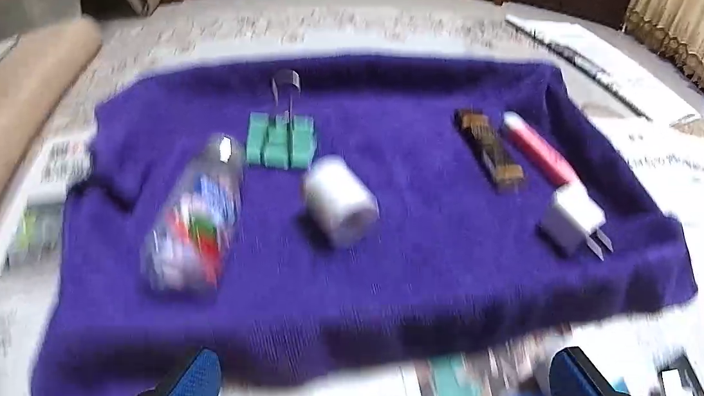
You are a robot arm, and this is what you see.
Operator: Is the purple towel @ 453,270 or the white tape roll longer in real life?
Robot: The purple towel
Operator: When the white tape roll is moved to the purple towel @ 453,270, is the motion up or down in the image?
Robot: Down
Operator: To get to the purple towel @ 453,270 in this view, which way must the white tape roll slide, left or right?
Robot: Right
